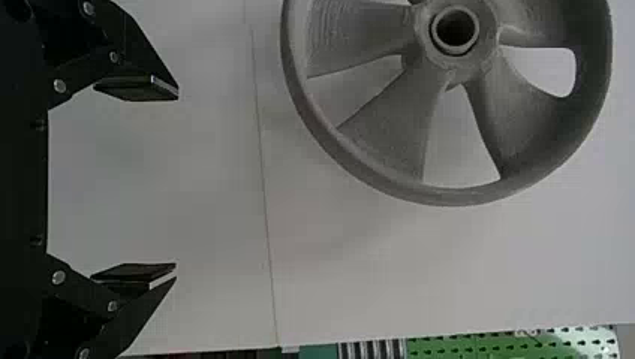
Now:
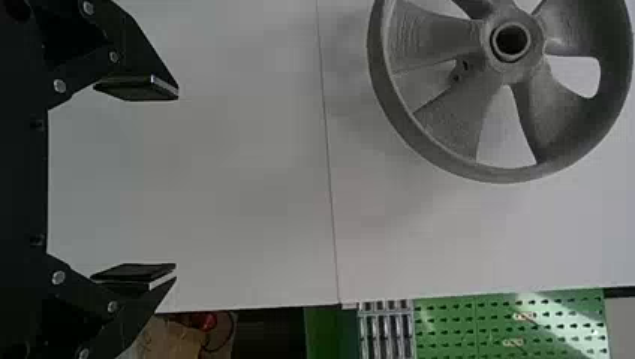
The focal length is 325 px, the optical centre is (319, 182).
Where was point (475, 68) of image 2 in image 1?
[412, 64]
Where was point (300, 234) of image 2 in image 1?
[231, 266]
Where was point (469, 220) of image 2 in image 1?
[430, 246]
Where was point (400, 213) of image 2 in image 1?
[347, 239]
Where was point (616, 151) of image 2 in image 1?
[605, 159]
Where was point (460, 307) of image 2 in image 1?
hidden
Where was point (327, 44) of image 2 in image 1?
[260, 44]
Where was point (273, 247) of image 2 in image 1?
[201, 282]
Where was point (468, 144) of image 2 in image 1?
[411, 159]
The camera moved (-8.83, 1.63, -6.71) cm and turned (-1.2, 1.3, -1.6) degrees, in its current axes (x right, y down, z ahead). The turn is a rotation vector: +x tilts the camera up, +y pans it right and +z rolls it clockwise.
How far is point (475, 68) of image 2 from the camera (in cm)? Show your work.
Same point in image 1: (412, 64)
Lens distortion: small
With the camera's turn undone = (412, 64) rotated by (1.2, -1.3, 1.6) degrees = (408, 60)
Disparity in x = 408 - 475 = -67 px
Pixels from centre = 408 - 319 = 89 px
Depth = (focal length * move right - pixels from centre * move ahead) / disparity = (325 * (-8.83) - 89 * (-6.71)) / (-67) = (-2869.75 - (-597.19)) / (-67) = -2272.56 / (-67) = 33.9 cm
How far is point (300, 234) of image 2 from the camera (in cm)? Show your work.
Same point in image 1: (231, 266)
Lens distortion: small
With the camera's turn undone = (231, 266) rotated by (1.2, -1.3, 1.6) degrees = (221, 257)
Disparity in x = 221 - 300 = -79 px
Pixels from centre = 221 - 319 = -98 px
Depth = (focal length * move right - pixels from centre * move ahead) / disparity = (325 * (-8.83) - (-98) * (-6.71)) / (-79) = (-2869.75 - 657.58) / (-79) = -3527.33 / (-79) = 44.6 cm
